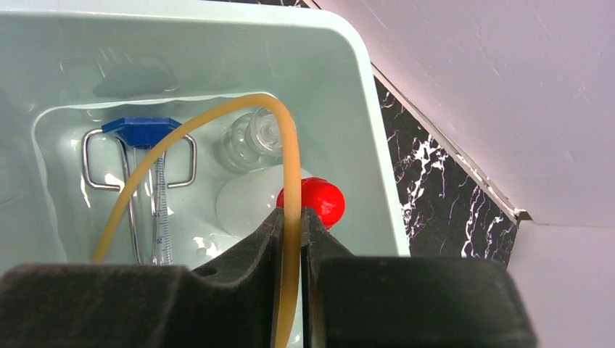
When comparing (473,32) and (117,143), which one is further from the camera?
(473,32)

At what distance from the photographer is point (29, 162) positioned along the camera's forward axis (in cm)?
18.1

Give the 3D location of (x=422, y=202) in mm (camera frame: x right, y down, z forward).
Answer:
(155, 34, 426)

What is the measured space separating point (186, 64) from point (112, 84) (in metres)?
0.048

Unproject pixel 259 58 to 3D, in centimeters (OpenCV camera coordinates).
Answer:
(-3.2, -7.9, 20.7)

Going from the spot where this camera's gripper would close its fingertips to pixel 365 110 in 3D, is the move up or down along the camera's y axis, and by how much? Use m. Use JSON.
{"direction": "up", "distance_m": 0.061}

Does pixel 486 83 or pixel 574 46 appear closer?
pixel 574 46

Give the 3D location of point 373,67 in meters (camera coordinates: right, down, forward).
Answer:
(0.083, -0.141, 0.403)

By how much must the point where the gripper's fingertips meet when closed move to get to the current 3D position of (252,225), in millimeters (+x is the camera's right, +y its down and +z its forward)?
(-32, 17, 80)

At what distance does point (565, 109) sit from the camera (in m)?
0.354

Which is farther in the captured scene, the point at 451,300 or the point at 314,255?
the point at 314,255

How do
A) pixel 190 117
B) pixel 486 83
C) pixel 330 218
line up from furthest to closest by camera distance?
pixel 486 83 > pixel 190 117 > pixel 330 218

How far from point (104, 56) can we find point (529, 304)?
61.1 centimetres

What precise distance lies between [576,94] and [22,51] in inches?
18.12

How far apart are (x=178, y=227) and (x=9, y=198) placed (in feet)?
0.404

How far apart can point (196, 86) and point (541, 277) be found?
0.574 m

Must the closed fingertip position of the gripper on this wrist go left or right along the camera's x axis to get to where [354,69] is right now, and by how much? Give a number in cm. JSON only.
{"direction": "right", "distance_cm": 3.8}

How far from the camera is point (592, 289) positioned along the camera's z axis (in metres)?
0.442

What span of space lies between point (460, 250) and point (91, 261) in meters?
0.447

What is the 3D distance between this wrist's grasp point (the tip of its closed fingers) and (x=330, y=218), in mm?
32

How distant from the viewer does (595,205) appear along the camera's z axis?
0.455 metres

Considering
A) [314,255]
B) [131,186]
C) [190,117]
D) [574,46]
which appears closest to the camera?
[314,255]

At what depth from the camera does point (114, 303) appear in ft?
0.102

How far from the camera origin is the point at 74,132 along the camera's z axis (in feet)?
0.764

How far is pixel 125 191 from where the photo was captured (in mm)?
244

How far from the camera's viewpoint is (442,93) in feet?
1.366

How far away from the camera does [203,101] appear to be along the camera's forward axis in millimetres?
257
